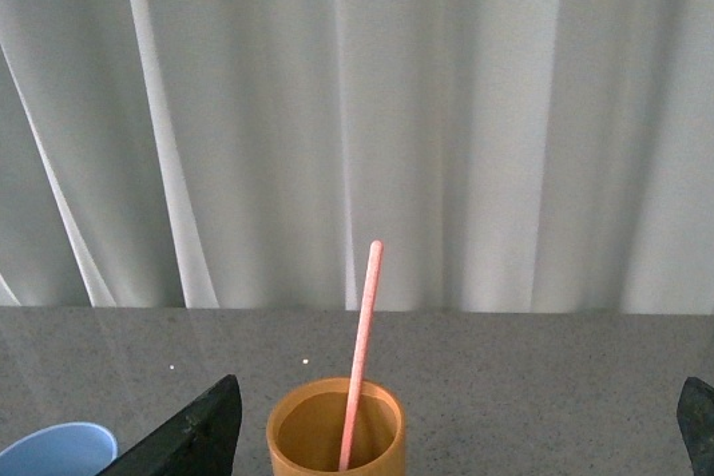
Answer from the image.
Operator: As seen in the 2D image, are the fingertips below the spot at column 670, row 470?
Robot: no
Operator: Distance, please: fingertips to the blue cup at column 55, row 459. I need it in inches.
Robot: 13.9
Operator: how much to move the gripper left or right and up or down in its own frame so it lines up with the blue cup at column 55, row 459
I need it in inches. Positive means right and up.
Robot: [-9.3, -8.2]
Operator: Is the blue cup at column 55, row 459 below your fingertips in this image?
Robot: yes
